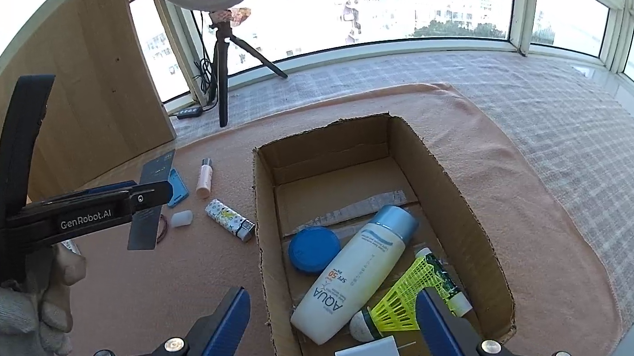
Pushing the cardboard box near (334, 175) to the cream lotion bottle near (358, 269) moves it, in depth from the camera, closer
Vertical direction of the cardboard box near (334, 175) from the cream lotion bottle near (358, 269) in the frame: up
